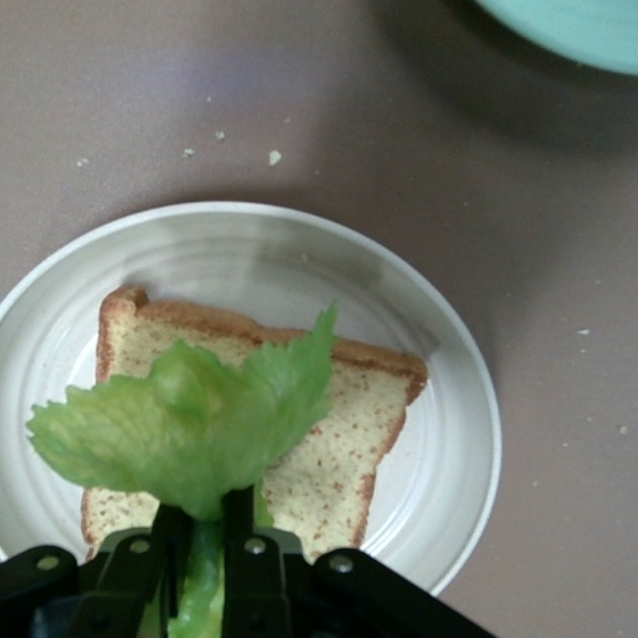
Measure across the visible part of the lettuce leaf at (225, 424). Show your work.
True size ≈ 8.4 cm
Endpoints: (51, 465), (328, 401)
Size in pixels = sqrt((328 - 51)^2 + (465 - 401)^2) = 284 px
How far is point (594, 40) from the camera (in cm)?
14.2
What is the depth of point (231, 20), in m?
0.165
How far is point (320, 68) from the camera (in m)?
0.168
